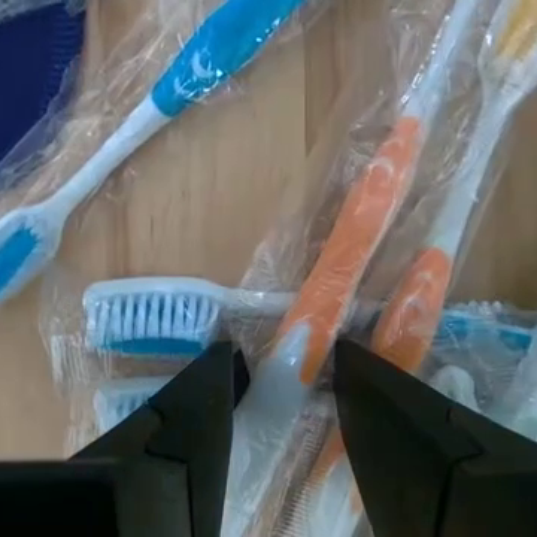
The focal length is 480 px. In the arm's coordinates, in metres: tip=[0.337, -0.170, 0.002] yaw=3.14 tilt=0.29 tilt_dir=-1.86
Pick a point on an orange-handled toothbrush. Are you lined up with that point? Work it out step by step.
Orange-handled toothbrush: pixel (349, 254)
Going straight down, the gripper lands at: (278, 357)
Offset right in the image ≈ 0.014 m
Offset up in the image ≈ 0.024 m
Image right, in the arm's axes = (cos(yaw), sin(yaw)) = (cos(3.14), sin(3.14)) = (-1.000, 0.002)
Image up, in the arm's axes = (-sin(yaw), cos(yaw)) = (-0.002, -1.000)
Move = offset right * image right + offset up * image up = 0.014 * (-1.000, 0.002) + 0.024 * (-0.002, -1.000) = (-0.014, -0.024) m
Target = tip + move = (0.337, -0.170) + (-0.014, -0.024) = (0.323, -0.194) m
Length of the move = sqrt((-0.014)^2 + (-0.024)^2) = 0.028 m
Lined up (within 0.02 m)? 0.028 >= 0.02, so no
